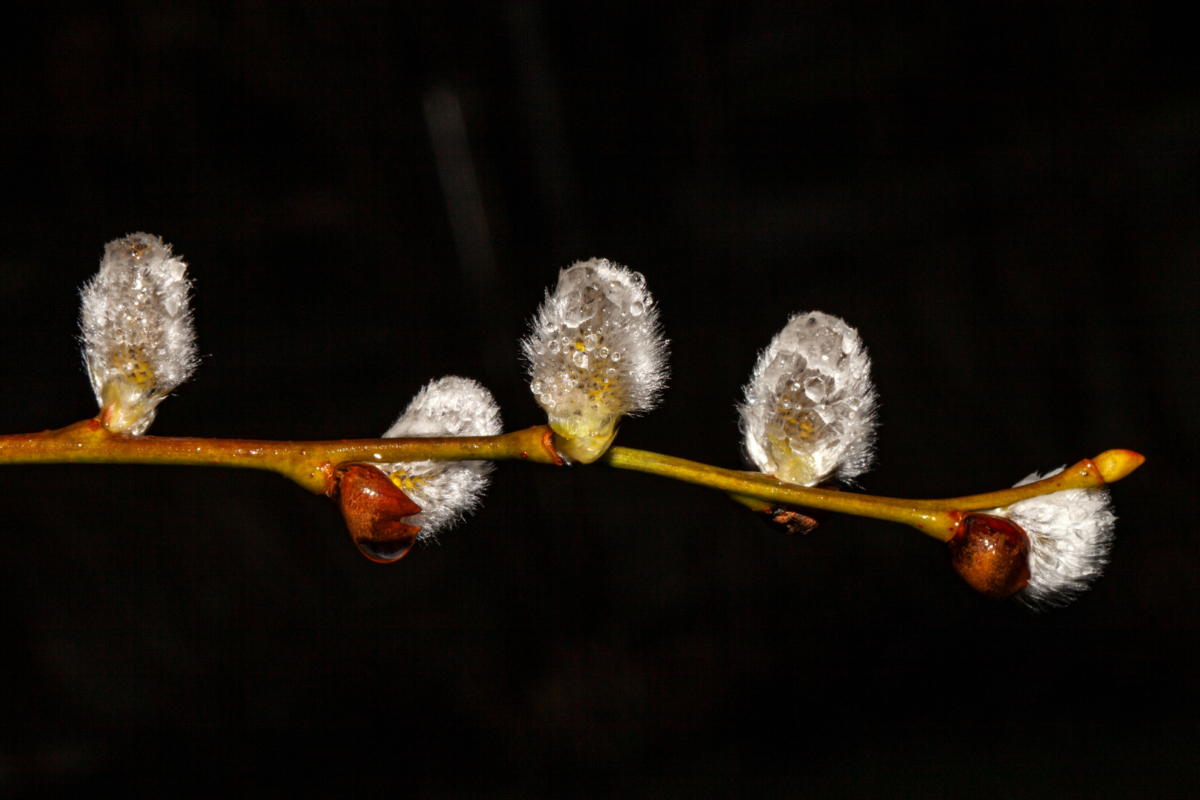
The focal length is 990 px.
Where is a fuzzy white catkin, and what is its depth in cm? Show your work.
Position in the image: (137, 329)
Opposite edges: (132, 432), (141, 232)
Size in the image = √((141 - 132)² + (432 - 232)²) = 200 px
Actual size ≈ 2.0 cm
Distance = focal length · actual size / size in the image = 990 · 2.0 / 200 = 9.9 cm
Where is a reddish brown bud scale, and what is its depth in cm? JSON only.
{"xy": [373, 511], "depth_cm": 8.9}
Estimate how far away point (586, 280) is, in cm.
8.9
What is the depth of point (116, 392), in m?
0.100
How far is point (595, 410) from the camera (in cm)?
9.3
